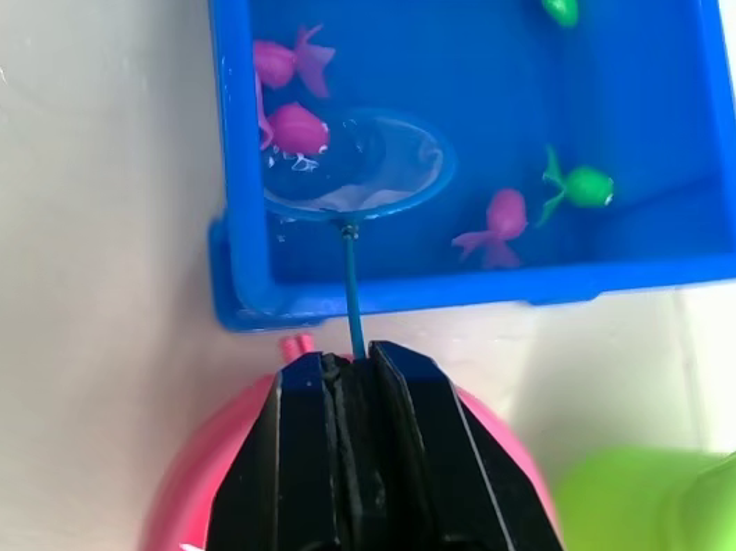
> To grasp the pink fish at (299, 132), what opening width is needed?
Approx. 2.3cm
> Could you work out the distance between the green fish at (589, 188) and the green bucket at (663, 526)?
Approx. 14.7cm
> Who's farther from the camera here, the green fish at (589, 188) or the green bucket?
The green fish
